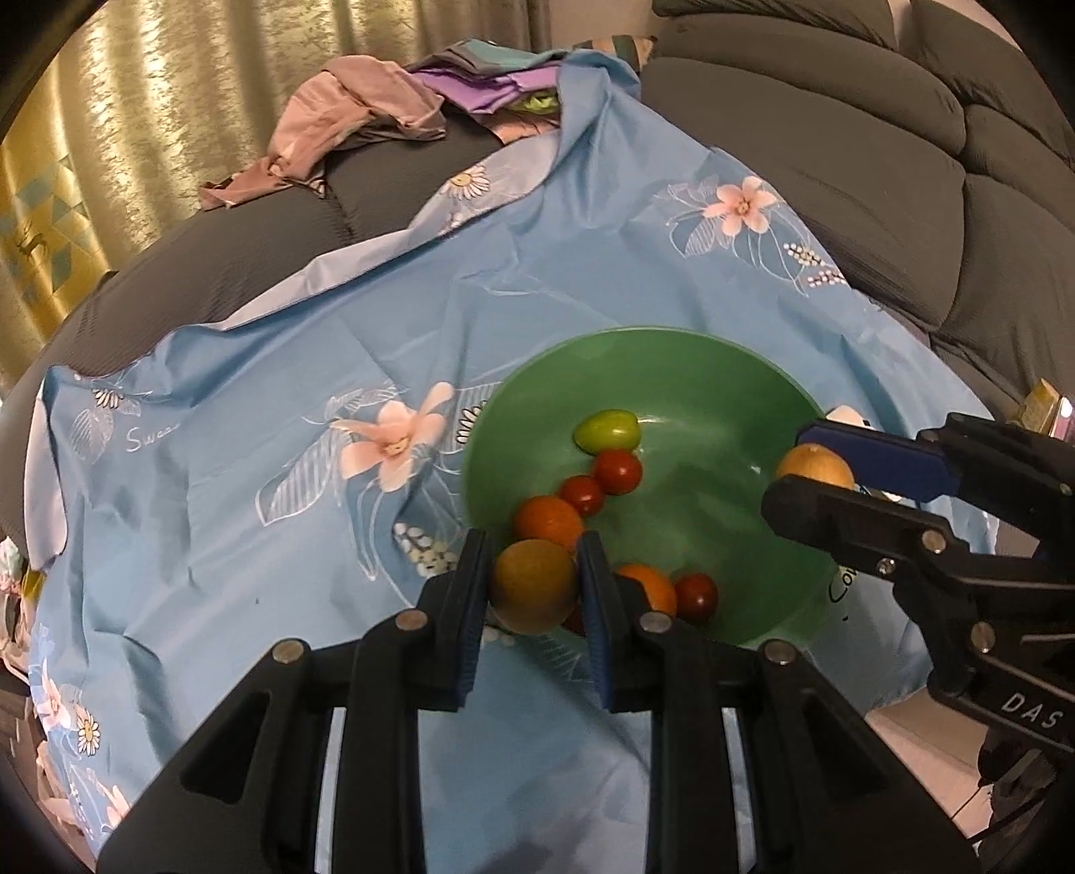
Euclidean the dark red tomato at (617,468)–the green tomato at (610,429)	3.2 cm
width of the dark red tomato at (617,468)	3.2 cm
